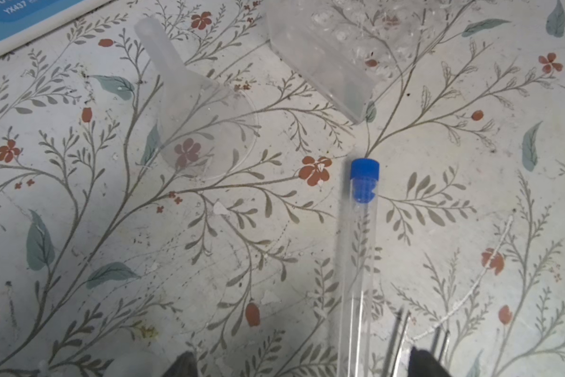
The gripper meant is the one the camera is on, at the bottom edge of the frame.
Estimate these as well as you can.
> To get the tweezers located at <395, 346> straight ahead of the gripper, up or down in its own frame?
down
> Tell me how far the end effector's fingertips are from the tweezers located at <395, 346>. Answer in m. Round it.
0.08
